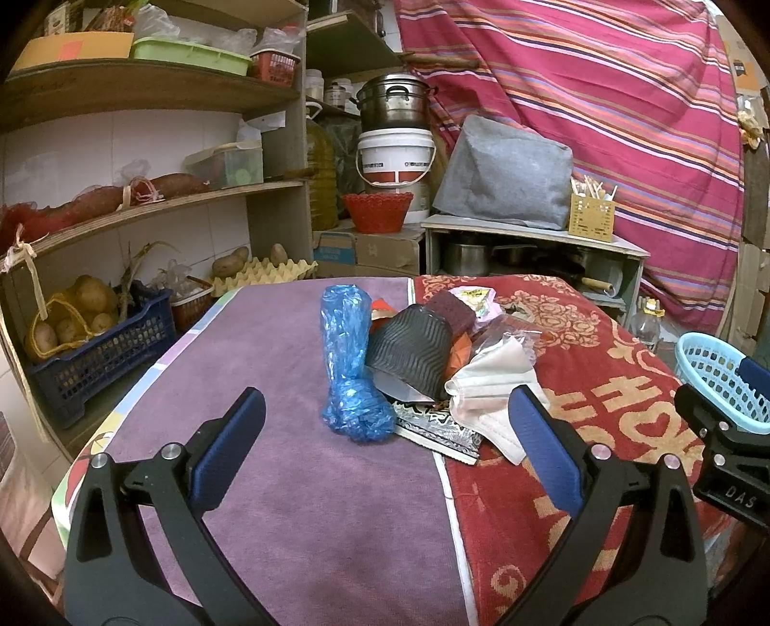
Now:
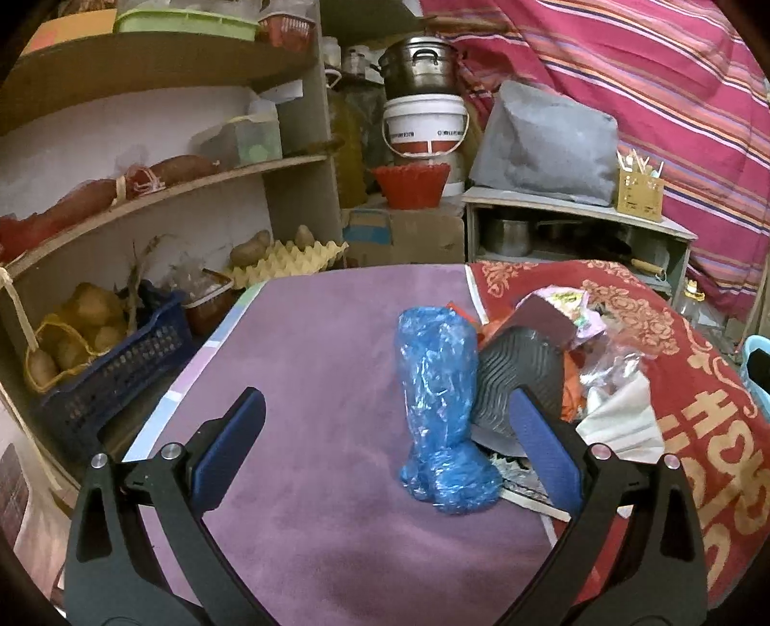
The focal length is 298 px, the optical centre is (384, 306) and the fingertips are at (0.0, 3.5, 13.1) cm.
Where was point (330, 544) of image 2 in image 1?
[263, 460]
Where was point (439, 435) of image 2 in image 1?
[341, 370]
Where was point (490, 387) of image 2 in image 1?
[387, 344]
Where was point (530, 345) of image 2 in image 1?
[421, 316]
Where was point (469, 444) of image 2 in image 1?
[369, 384]
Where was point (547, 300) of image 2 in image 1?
[454, 294]
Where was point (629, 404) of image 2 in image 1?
[503, 362]
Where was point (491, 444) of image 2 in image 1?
[391, 391]
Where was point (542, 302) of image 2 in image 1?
[450, 295]
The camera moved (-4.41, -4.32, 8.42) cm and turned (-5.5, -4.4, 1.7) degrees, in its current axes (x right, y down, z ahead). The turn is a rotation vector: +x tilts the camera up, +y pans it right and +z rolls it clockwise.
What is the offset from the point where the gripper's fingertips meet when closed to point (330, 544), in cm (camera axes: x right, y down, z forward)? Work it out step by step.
Same point in image 1: (263, 460)
Lens distortion: too large to triangulate
Depth: about 14.2 cm
Right of the camera: about -3.5 cm
Down from the camera: about 15.2 cm
From the fingertips = (right, down, depth) - fingertips = (-3.5, 15.2, 14.2) - (0.0, 3.5, 13.1) = (-3.5, 11.7, 1.1) cm
Is that point where the fingertips would close? no
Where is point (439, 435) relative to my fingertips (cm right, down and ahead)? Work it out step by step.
Same point in image 1: (341, 370)
Lens distortion: too large to triangulate
Depth: about 15.1 cm
Right of the camera: about 3.0 cm
Down from the camera: about 7.1 cm
From the fingertips = (right, down, depth) - fingertips = (3.0, 7.1, 15.1) - (0.0, 3.5, 13.1) = (3.0, 3.6, 2.0) cm
Is that point where the fingertips would close? no
